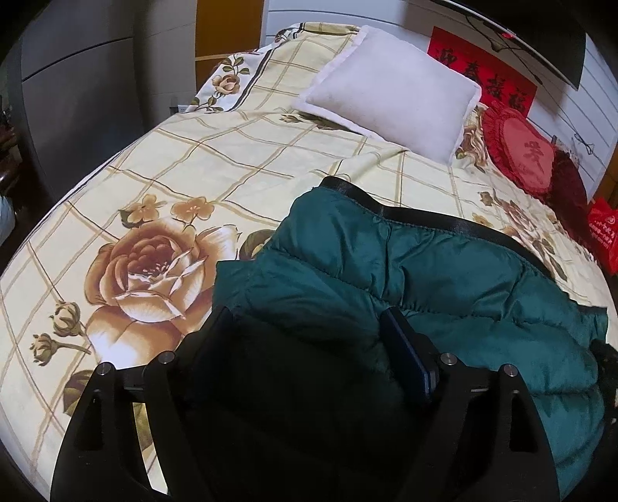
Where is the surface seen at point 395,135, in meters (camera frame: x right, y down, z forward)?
(0.196, -0.257, 0.450)

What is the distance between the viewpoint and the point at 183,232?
220 millimetres

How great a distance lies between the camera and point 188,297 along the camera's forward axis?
176 millimetres

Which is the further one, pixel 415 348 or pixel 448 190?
pixel 448 190

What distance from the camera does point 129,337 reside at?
14.3 centimetres

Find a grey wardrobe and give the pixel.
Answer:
(77, 97)

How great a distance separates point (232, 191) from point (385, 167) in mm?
244

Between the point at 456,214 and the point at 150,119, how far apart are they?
61.74 inches

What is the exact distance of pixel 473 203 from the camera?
0.336 m

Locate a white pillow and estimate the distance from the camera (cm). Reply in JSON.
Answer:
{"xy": [390, 89], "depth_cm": 41.7}

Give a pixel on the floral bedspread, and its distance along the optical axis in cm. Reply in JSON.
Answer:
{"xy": [174, 162], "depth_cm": 28.6}

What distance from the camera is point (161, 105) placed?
1.001 meters

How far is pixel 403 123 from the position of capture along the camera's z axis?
43.5 centimetres

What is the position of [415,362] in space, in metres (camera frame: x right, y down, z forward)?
(0.040, 0.040, 0.074)

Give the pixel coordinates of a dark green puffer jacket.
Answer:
(444, 270)

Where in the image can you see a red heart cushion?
[522, 151]

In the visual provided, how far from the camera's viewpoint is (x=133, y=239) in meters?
0.206

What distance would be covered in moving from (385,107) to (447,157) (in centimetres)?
18.6

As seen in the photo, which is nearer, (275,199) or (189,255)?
(189,255)

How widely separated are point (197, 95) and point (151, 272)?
23.11 inches

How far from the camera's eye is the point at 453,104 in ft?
1.389

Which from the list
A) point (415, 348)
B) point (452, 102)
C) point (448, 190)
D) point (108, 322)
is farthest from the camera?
point (452, 102)
